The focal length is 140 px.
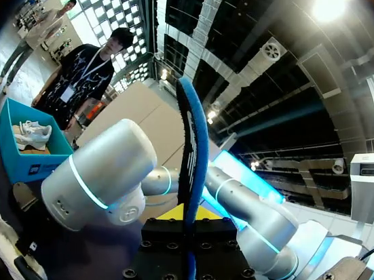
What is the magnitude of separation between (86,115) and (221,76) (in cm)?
520.6

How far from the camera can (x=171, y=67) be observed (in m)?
7.32

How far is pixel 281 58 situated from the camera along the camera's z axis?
316.4 centimetres

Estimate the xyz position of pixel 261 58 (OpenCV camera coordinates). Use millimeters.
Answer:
(2308, -2634, 3539)

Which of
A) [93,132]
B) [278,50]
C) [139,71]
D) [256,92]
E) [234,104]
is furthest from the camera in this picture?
[139,71]

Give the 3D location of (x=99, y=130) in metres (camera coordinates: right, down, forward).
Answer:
(-1.500, -0.196, 2.157)

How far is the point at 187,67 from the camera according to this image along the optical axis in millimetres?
6405

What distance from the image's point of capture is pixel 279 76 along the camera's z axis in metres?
3.67

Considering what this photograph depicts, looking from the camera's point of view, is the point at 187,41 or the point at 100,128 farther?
the point at 187,41

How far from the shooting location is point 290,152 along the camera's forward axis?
16.960 ft

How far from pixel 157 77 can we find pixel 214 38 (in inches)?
202.65

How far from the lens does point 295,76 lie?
3215 mm

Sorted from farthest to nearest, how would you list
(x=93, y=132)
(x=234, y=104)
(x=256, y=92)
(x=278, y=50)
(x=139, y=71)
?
(x=139, y=71) > (x=234, y=104) > (x=256, y=92) > (x=278, y=50) > (x=93, y=132)

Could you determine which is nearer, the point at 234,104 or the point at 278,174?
the point at 234,104

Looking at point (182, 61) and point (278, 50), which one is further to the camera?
point (182, 61)

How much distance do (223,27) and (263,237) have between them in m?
5.45

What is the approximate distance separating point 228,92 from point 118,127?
19.994 feet

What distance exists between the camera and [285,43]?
8.792 ft

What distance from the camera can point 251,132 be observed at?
19.765ft

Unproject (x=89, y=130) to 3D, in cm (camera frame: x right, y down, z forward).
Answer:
(-174.2, -21.0, 215.3)

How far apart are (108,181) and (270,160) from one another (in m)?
7.90

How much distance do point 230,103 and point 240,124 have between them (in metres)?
1.21

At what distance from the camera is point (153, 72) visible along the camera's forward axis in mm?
8321
